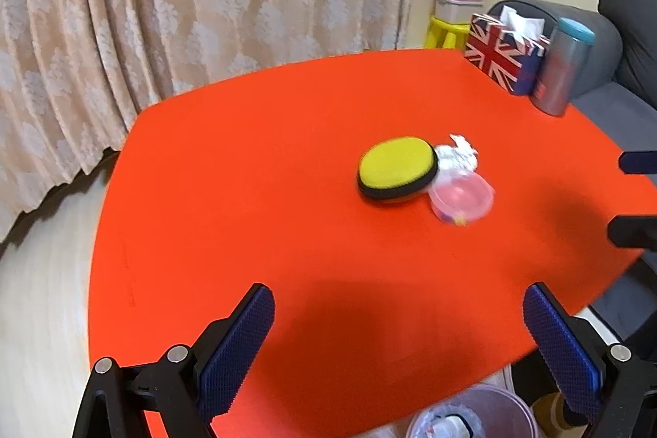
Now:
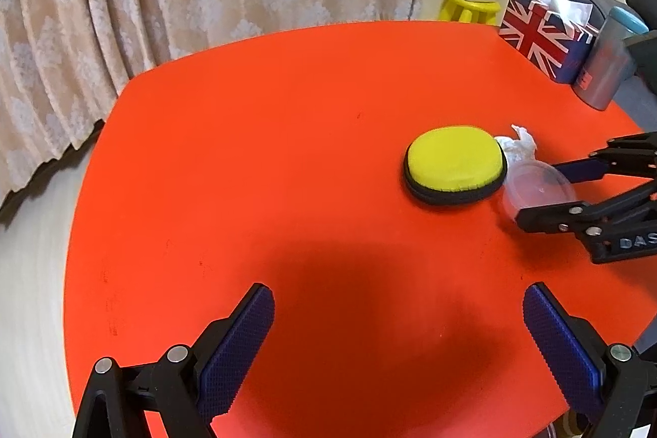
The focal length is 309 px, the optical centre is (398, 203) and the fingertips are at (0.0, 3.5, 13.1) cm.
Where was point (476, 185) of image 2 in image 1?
[407, 180]
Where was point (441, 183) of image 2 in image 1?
[381, 182]
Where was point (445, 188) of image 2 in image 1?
[384, 186]
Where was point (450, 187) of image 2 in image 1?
[388, 185]
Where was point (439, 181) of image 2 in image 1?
[380, 181]
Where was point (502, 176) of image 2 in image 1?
[431, 172]
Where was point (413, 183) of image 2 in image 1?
[361, 184]
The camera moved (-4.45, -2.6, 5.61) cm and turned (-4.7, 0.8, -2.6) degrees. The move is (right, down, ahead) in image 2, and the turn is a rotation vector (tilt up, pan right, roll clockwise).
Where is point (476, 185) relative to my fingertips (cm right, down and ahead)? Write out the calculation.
Match in image 1: (407, 180)
Lens distortion: small
Without the rotation = (407, 180) rotated by (4.7, -0.8, 2.6) degrees = (404, 155)
Parallax in x = 404 - 476 = -72 px
Pixels from centre = 404 - 398 = 6 px
Depth = (focal length * move right - pixels from centre * move ahead) / parallax = (309 * (-4.45) - 6 * 5.61) / (-72) = (-1375.05 - 33.66) / (-72) = -1408.71 / (-72) = 19.6 cm
Right of the camera = (x - centre x) * depth / focal length = (476 - 398) * 19.6 / 309 = 4.9 cm
Down from the camera = (y - centre y) * depth / focal length = (185 - 203) * 19.6 / 309 = -1.1 cm
Offset = (right, down, depth) - fingertips = (4.9, -1.1, 19.6) - (0.0, 3.5, 13.1) = (4.9, -4.6, 6.5) cm
Between the fingers? no
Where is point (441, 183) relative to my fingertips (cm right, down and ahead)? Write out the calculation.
Match in image 1: (381, 182)
Lens distortion: small
Without the rotation = (381, 182) rotated by (4.7, -0.8, 2.6) degrees = (378, 155)
Parallax in x = 378 - 441 = -63 px
Pixels from centre = 378 - 398 = -20 px
Depth = (focal length * move right - pixels from centre * move ahead) / parallax = (309 * (-4.45) - (-20) * 5.61) / (-63) = (-1375.05 - (-112.2)) / (-63) = -1262.85 / (-63) = 20.0 cm
Right of the camera = (x - centre x) * depth / focal length = (441 - 398) * 20.0 / 309 = 2.8 cm
Down from the camera = (y - centre y) * depth / focal length = (183 - 203) * 20.0 / 309 = -1.3 cm
Offset = (right, down, depth) - fingertips = (2.8, -1.3, 20.0) - (0.0, 3.5, 13.1) = (2.8, -4.8, 6.9) cm
Between the fingers? no
